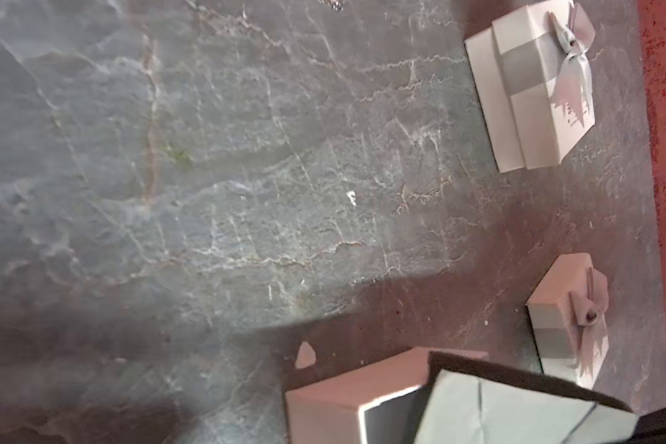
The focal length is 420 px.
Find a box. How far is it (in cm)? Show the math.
Location: (538, 110)
Opposite edges: (480, 101), (588, 72)
Size in the image = √((588 − 480)² + (101 − 72)²) = 112 px
Physical size ≈ 6.4 cm
Distance from the camera = focal length × physical size / size in the image = 420 × 6.4 / 112 = 24.0 cm
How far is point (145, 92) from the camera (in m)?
0.111
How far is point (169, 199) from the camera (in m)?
0.113
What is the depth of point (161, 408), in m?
0.109
